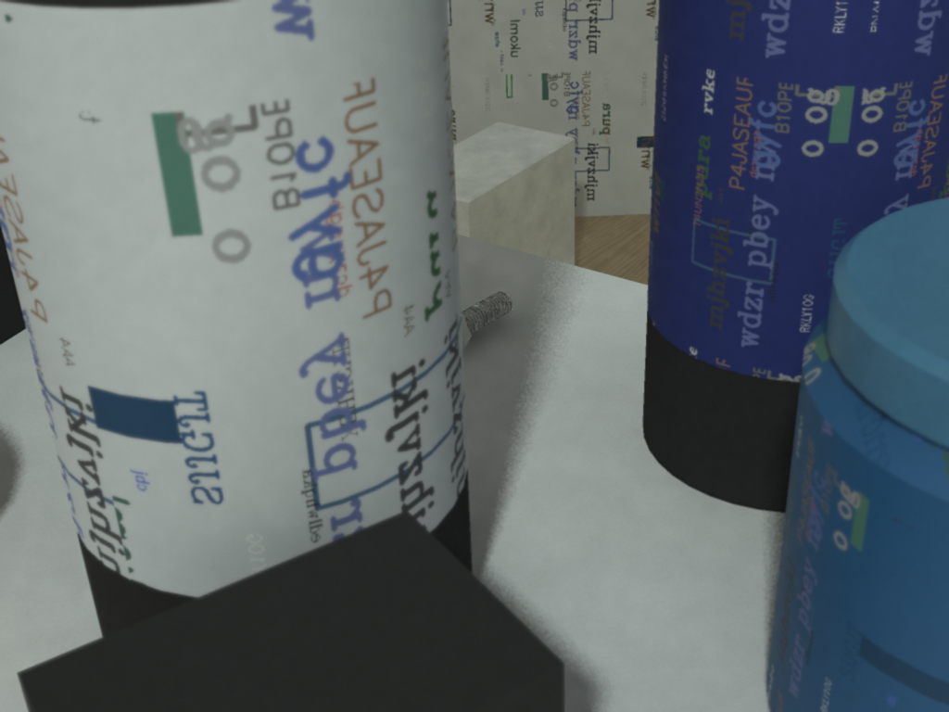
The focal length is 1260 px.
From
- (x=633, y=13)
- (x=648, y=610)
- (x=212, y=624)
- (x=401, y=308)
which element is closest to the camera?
(x=212, y=624)

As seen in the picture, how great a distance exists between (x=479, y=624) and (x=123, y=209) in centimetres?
8.9

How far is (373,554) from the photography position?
220 mm

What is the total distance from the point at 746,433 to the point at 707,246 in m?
0.051

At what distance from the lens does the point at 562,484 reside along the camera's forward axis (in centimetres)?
34.1

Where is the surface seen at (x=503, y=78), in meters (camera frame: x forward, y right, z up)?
(2.595, 0.060, 0.573)

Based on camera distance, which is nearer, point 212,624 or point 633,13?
point 212,624

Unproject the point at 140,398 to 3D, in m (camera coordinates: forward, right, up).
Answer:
(0.224, -0.060, -0.008)

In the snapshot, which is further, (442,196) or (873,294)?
(442,196)

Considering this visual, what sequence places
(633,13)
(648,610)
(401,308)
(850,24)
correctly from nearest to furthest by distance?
(401,308)
(850,24)
(648,610)
(633,13)

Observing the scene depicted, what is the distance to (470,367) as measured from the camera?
0.396 metres

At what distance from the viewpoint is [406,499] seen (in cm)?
25.1

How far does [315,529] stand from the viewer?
9.47 inches

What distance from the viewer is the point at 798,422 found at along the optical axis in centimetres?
23.2

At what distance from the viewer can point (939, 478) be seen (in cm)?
19.5

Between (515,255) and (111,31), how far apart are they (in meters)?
0.284

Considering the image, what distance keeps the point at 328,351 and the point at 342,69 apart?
0.165 ft

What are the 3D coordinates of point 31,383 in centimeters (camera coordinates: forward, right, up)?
(39.7, -14.0, -0.9)

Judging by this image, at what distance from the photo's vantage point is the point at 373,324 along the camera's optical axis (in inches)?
8.94

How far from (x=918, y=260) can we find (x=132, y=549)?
0.157m

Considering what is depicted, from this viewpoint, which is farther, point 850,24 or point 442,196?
point 850,24

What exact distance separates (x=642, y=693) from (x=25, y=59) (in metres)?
0.178

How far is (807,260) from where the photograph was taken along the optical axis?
0.954 ft
